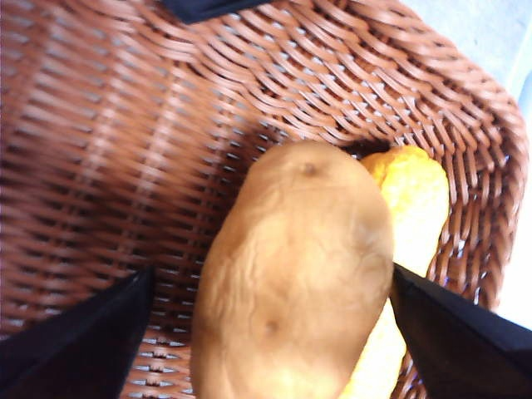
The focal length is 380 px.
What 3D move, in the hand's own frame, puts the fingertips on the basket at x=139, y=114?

Left by 0.05 m; up by 0.05 m; forward by 0.03 m

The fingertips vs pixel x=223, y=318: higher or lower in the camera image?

Higher

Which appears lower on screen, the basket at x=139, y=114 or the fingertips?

The fingertips

